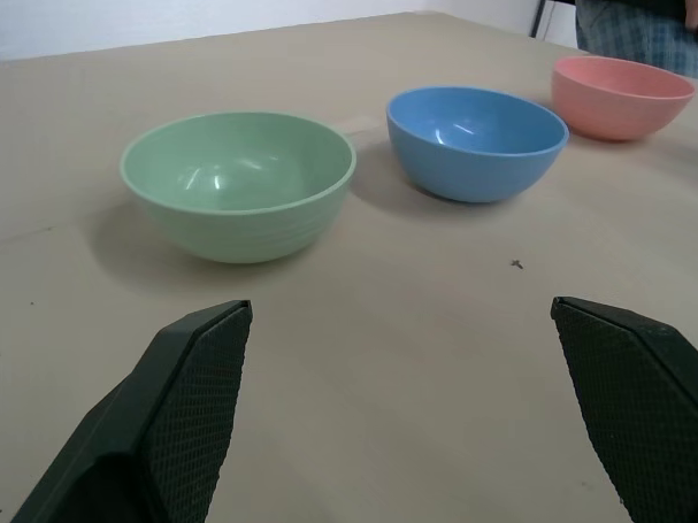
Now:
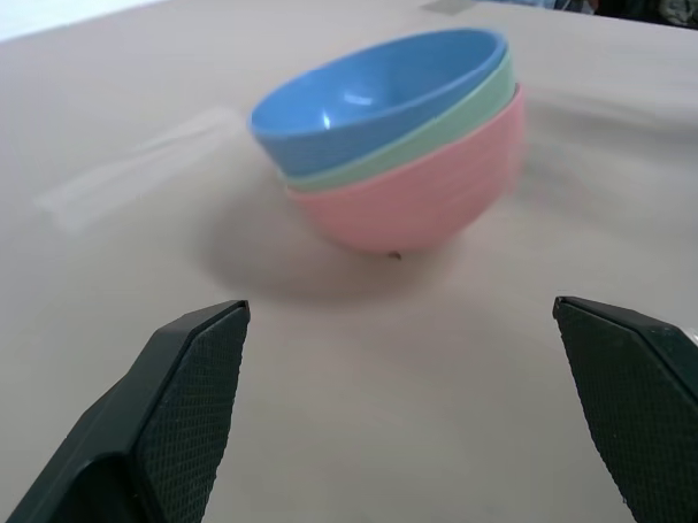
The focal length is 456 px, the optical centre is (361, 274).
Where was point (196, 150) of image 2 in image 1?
hidden
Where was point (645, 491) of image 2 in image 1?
on the gripper
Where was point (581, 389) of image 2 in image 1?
on the gripper
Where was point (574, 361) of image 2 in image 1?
on the gripper
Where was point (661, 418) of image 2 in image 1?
on the gripper
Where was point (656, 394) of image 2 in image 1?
on the gripper
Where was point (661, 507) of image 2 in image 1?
on the gripper
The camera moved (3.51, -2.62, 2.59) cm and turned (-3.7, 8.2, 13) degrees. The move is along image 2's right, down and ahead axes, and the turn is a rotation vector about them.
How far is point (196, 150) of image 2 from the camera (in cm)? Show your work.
Match in image 1: hidden, so can't triangulate
Depth: about 36.6 cm
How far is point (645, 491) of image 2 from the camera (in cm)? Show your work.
Match in image 1: it moves with the camera, so can't triangulate
Depth: about 7.1 cm
